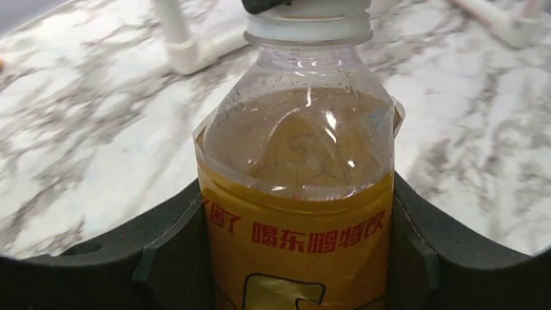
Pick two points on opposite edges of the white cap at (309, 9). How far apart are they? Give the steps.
Real span: about 2.3 cm
Edges: (268, 10), (368, 8)
Apparent span = sqrt((368 - 268)^2 + (10 - 8)^2) = 100 px
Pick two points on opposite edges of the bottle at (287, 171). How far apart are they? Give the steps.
Real span: about 4.8 cm
Edges: (198, 171), (393, 171)
Apparent span = 393 - 198 = 195 px
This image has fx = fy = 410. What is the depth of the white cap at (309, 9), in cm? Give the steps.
Distance = focal length * real span / apparent span = 410 * 2.3 / 100 = 9.4 cm
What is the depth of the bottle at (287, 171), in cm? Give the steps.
Distance = focal length * real span / apparent span = 410 * 4.8 / 195 = 10.1 cm
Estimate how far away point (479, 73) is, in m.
0.508
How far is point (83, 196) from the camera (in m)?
0.382
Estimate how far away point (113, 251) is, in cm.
7.3
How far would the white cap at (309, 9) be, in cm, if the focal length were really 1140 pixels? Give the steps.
Distance = focal length * real span / apparent span = 1140 * 2.3 / 100 = 26.2 cm
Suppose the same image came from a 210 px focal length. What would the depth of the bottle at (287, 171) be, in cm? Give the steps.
Distance = focal length * real span / apparent span = 210 * 4.8 / 195 = 5.2 cm
